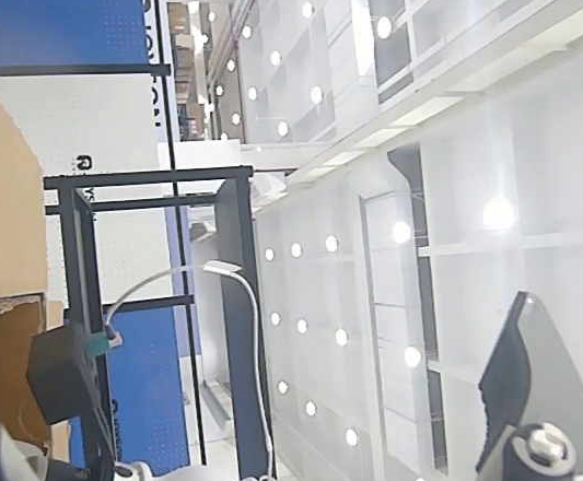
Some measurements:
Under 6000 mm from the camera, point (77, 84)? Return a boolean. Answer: true
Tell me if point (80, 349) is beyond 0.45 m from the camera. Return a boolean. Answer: false
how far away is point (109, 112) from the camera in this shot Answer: 315.4 cm from the camera.
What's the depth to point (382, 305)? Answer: Somewhere near 551.1 cm.
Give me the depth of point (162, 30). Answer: I'd say 326.7 cm.
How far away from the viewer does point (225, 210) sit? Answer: Maybe 117.4 cm.
